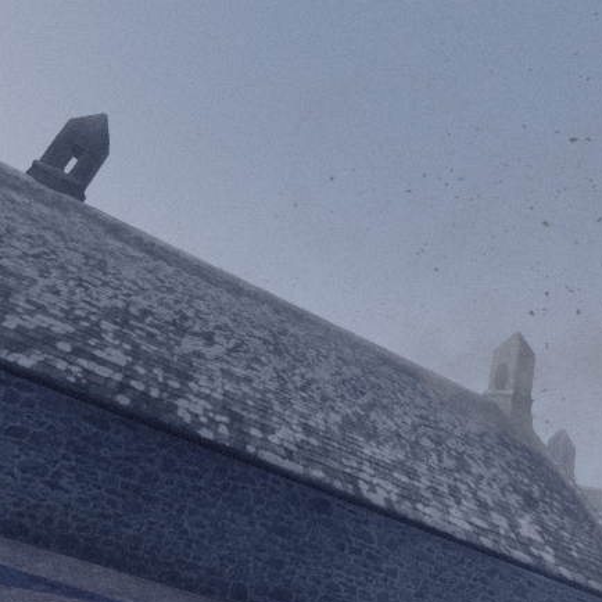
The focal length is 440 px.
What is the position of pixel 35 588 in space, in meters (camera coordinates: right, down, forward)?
(-4.15, 4.47, 7.31)

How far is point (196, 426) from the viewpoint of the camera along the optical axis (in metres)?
10.6

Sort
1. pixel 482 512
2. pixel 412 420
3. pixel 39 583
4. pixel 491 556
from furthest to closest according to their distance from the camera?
pixel 412 420, pixel 482 512, pixel 491 556, pixel 39 583

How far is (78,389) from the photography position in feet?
31.6

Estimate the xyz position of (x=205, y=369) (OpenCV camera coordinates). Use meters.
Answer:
(-2.63, 1.87, 12.49)

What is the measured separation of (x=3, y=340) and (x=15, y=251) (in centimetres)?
399

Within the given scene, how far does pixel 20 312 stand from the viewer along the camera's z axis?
10.6m

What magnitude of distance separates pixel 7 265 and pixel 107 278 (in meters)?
2.72

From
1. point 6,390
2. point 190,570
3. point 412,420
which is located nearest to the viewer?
point 6,390

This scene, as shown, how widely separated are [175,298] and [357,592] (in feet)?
31.8

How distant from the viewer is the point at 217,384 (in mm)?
12219

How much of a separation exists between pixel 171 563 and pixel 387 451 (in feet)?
22.4

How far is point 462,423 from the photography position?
18363 millimetres

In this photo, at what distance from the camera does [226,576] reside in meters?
10.3

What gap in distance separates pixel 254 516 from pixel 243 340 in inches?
221

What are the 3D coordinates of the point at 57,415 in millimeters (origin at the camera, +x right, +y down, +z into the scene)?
(-5138, 2385, 9573)

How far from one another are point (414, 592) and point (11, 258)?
45.2 feet

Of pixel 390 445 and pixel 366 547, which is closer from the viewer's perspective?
pixel 366 547

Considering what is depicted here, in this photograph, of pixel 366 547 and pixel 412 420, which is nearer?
pixel 366 547

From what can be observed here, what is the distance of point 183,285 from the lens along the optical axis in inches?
632

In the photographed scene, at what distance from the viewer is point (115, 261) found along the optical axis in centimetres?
1496

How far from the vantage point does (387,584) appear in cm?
1165

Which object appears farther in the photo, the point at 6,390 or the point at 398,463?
the point at 398,463
